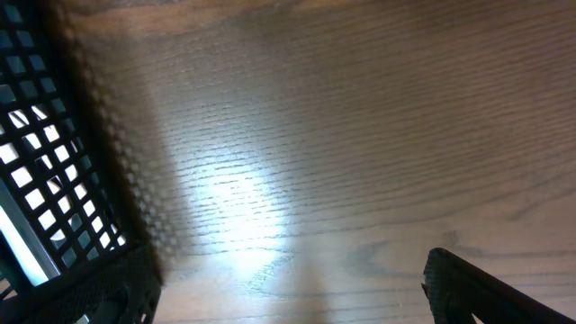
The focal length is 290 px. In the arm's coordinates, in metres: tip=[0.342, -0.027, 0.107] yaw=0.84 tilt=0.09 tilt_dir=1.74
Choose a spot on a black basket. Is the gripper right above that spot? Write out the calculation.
Black basket: pixel (65, 211)
Spot straight below the gripper: (277, 150)
Gap right in the picture ~ -0.118 m
Gap up in the picture ~ -0.017 m
Picture right, in the arm's axes = (cos(yaw), sin(yaw)) = (cos(0.84), sin(0.84)) = (0.667, 0.745)
Picture up, in the arm's axes = (-sin(yaw), cos(yaw)) = (-0.745, 0.667)
Move = gap right * picture right + gap up * picture up = -0.118 * (0.667, 0.745) + (-0.017) * (-0.745, 0.667) = (-0.066, -0.099) m
New position = tip + move = (0.342, -0.027) + (-0.066, -0.099) = (0.276, -0.126) m
Distance to move = sqrt((-0.066)**2 + (-0.099)**2) = 0.119 m
Lined up (within 0.02 m)? 0.119 >= 0.02, so no
